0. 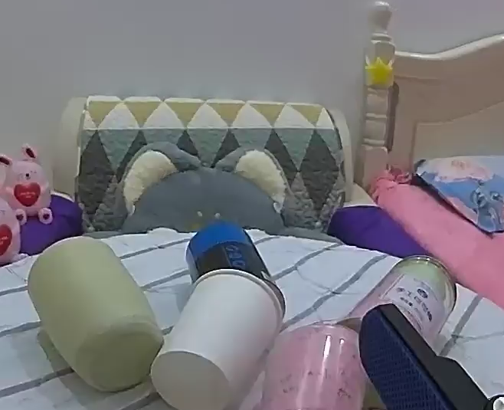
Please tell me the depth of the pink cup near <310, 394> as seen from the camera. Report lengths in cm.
Around 23.2 centimeters.

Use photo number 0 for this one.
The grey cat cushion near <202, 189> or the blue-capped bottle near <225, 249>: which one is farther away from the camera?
My answer is the grey cat cushion.

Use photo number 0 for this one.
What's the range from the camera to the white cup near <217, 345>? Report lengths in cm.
Somewhere near 27.1 centimeters.

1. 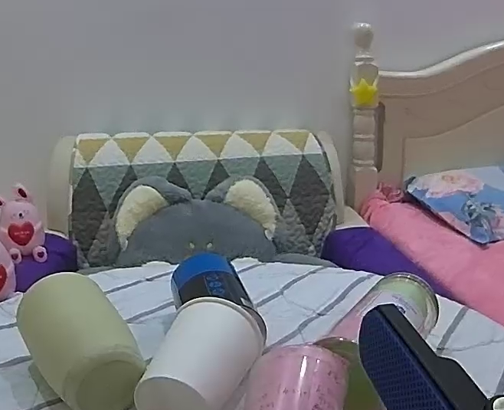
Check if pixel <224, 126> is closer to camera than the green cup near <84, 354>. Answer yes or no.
No

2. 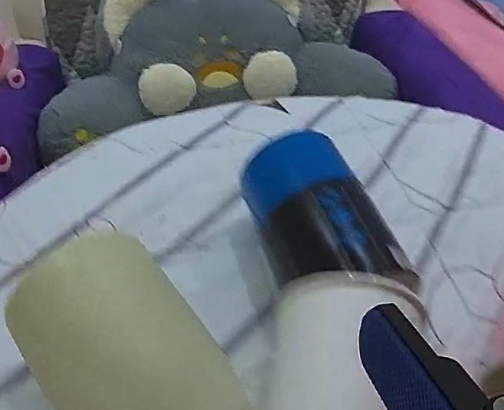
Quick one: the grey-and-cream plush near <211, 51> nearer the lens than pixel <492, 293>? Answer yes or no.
No

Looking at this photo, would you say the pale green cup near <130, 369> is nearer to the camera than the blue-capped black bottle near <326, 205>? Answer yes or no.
Yes

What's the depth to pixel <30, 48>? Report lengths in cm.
It's about 78.8 centimeters away.

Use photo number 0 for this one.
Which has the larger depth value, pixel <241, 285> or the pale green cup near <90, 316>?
Pixel <241, 285>.

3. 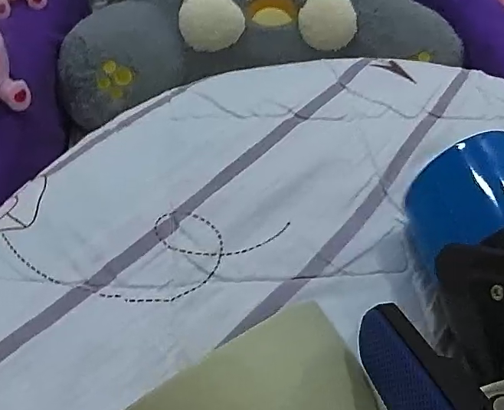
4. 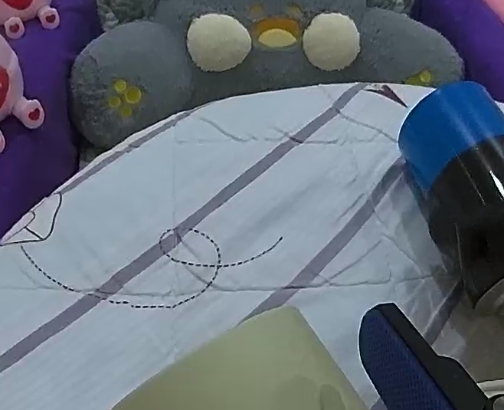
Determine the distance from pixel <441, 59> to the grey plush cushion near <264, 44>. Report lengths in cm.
That's roughly 28.2 centimeters.

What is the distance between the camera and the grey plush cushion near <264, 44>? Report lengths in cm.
Close to 68.6 centimeters.

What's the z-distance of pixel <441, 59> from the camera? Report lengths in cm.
The depth is 67.8 centimeters.

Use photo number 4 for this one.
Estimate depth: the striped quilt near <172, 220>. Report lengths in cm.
Estimated at 24.0 centimeters.

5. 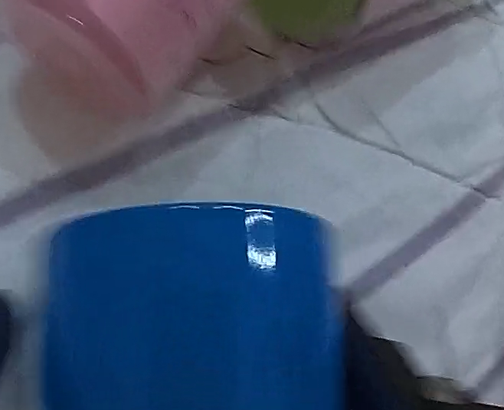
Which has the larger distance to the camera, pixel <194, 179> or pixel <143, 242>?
Pixel <194, 179> is deeper.

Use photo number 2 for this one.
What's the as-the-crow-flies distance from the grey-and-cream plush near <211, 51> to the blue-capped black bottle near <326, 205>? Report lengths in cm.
That's roughly 60.4 centimeters.

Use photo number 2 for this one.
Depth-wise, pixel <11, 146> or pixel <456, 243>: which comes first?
Pixel <456, 243> is closer.

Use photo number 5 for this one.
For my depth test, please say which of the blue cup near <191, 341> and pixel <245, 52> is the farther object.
Looks like pixel <245, 52>.

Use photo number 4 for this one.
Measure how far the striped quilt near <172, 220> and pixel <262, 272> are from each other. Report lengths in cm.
Just about 5.4 centimeters.

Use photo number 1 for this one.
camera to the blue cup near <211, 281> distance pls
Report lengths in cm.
About 38.4 centimeters.

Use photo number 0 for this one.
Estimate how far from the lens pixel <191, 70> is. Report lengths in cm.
It's about 123.9 centimeters away.

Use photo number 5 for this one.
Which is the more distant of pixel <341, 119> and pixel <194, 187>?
Pixel <341, 119> is the farther one.

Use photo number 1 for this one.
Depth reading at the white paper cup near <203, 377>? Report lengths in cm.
Maybe 27.5 centimeters.

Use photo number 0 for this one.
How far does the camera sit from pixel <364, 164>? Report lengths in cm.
It's about 132.8 centimeters away.

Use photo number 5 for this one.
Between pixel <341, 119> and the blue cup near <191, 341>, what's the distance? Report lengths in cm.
About 10.4 centimeters, straight-line.

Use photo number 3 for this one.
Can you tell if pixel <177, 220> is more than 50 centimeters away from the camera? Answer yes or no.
No

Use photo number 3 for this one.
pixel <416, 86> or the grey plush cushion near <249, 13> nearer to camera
Pixel <416, 86> is closer.

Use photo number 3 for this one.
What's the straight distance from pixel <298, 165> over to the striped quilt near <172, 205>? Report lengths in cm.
Around 6.7 centimeters, point to point.

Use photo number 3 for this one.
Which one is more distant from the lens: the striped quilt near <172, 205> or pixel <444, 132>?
Probably pixel <444, 132>.

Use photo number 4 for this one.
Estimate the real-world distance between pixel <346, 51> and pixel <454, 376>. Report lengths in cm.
About 67.4 centimeters.

